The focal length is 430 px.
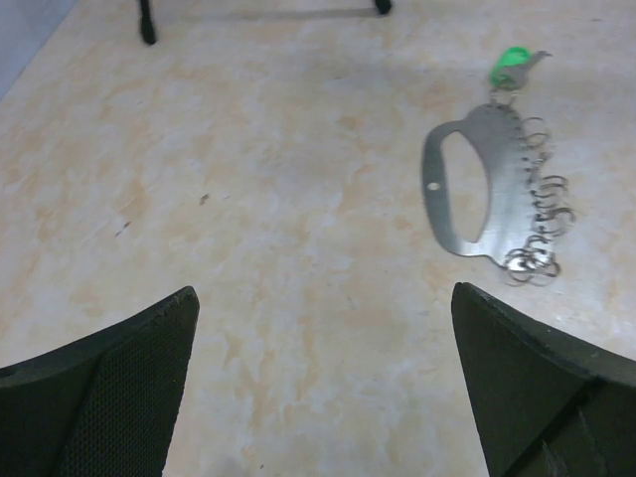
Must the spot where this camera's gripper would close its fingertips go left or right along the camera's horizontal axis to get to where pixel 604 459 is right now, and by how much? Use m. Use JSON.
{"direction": "right", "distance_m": 0.042}

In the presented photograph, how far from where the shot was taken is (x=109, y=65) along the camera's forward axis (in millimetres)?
499

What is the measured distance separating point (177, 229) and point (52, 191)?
156 mm

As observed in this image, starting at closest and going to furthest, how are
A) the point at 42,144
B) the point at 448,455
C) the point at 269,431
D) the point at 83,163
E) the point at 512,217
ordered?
the point at 448,455 < the point at 269,431 < the point at 512,217 < the point at 83,163 < the point at 42,144

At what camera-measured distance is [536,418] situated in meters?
0.087

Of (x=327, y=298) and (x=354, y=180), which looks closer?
(x=327, y=298)

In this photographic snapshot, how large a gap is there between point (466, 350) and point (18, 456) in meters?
0.113

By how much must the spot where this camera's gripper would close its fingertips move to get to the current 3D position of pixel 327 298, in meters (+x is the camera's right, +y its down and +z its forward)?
(0.004, 0.024, 0.164)

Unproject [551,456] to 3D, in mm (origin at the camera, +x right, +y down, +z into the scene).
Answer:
(45, 42, 81)

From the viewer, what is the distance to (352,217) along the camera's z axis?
0.339 metres

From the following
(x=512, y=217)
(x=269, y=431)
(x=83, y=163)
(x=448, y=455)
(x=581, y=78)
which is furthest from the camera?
(x=83, y=163)

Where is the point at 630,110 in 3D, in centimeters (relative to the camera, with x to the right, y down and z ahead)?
(24.5, -10.0, 32.8)

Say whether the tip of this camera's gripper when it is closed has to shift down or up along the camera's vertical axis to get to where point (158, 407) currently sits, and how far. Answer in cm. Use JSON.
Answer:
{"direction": "down", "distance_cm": 2.5}

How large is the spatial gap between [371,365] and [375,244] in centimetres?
8.9

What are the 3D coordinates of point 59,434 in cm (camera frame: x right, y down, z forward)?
(-4.3, 3.2, 7.1)

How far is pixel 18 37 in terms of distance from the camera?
53.9 centimetres

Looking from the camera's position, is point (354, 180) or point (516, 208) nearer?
point (516, 208)

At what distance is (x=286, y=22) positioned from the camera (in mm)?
465

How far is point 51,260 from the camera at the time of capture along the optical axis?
38.6 centimetres

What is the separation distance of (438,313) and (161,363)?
8.57 inches

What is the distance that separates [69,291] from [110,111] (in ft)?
0.668

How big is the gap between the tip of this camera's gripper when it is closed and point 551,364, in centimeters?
7.8

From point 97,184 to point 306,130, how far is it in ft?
0.684

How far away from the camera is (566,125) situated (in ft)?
1.096

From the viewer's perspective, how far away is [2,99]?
51.3 cm

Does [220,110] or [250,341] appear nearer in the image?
[250,341]

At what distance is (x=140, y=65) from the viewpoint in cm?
48.7
